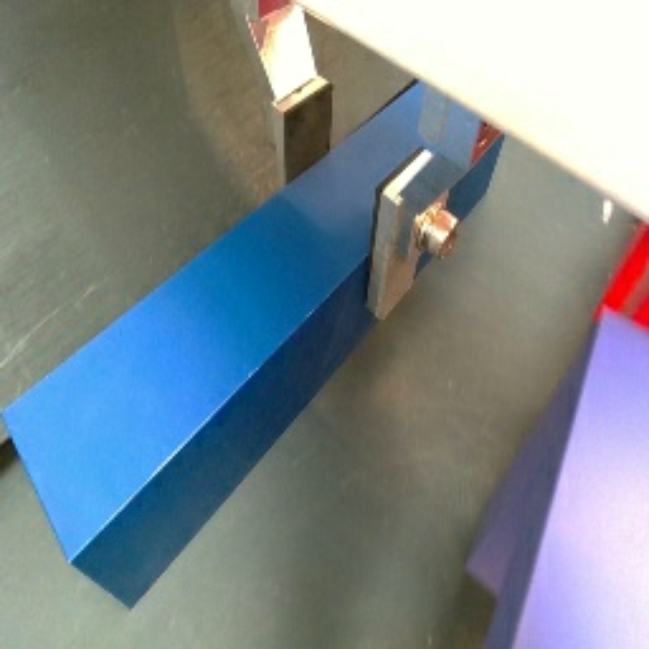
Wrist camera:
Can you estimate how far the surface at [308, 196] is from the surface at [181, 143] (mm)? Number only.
53

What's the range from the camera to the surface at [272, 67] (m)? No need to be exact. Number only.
0.14

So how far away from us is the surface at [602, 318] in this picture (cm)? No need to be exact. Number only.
7

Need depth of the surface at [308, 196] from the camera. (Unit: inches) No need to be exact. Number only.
6

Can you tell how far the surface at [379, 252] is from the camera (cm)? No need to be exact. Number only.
14

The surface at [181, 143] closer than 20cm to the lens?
Yes.

